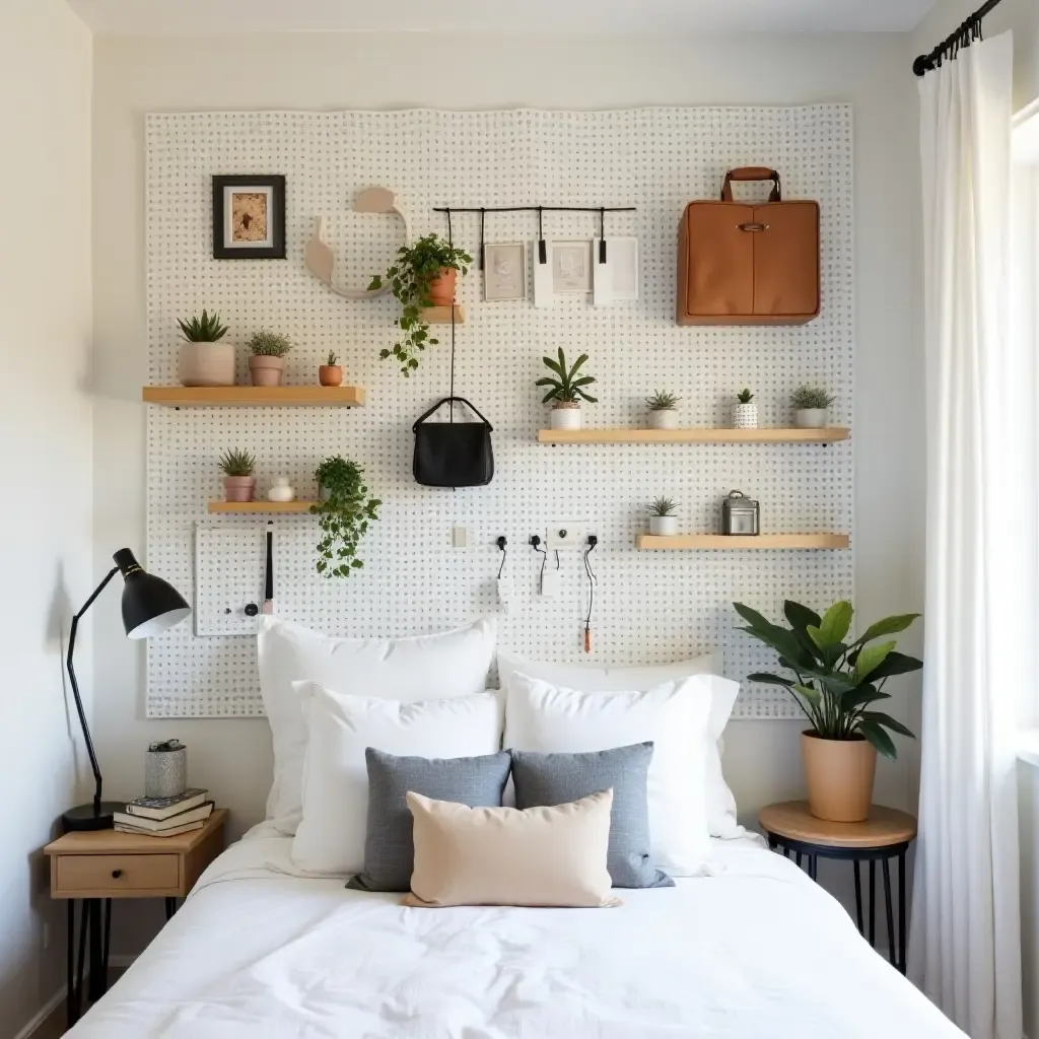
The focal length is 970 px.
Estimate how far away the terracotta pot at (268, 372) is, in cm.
290.8
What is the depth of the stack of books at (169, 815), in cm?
276.0
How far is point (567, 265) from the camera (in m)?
3.043
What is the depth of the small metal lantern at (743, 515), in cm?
296.9
